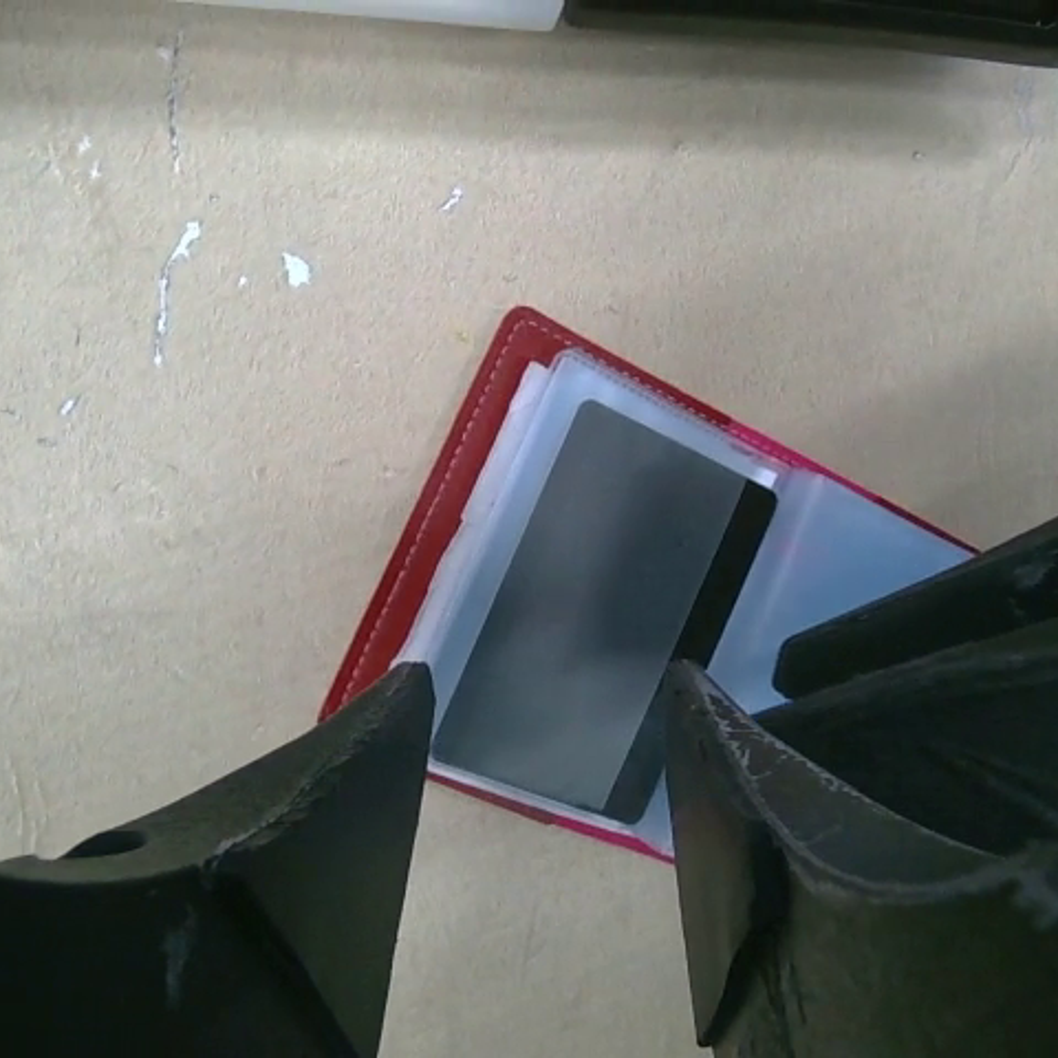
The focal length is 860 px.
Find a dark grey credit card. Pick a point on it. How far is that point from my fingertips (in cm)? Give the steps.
Where the fingertips would meet: at (545, 681), depth ≈ 14.8 cm
Dark grey credit card: at (642, 534), depth ≈ 19.4 cm
Ahead = object depth - fingertip depth = 19.4 - 14.8 = 4.6 cm
Right of the fingertips ≈ 1.9 cm
Down from the fingertips ≈ -2.5 cm
Total distance = √(ahead² + right² + down²) = √(4.6² + 1.9² + (-2.5)²) = 5.6 cm
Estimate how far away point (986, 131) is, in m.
0.22
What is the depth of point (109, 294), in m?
0.17
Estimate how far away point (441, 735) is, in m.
0.18
